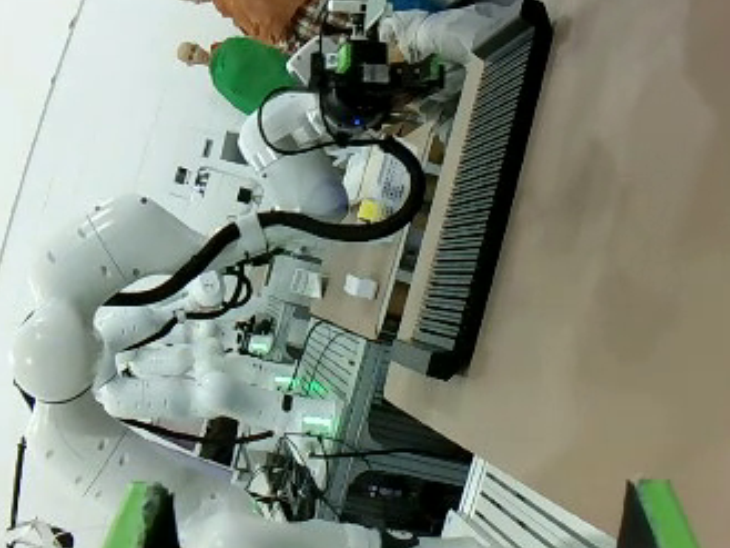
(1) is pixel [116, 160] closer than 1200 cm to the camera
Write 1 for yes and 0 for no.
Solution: 1
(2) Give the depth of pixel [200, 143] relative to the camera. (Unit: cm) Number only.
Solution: 560
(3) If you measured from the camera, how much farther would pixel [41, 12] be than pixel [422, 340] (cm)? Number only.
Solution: 418
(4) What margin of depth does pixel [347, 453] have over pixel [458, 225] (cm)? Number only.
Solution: 106
